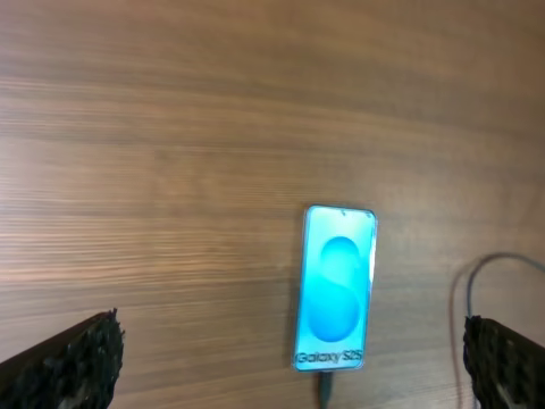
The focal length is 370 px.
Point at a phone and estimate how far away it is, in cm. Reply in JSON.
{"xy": [338, 257], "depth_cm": 33.1}
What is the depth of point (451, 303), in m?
0.391
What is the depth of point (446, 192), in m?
0.389
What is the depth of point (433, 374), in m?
0.382
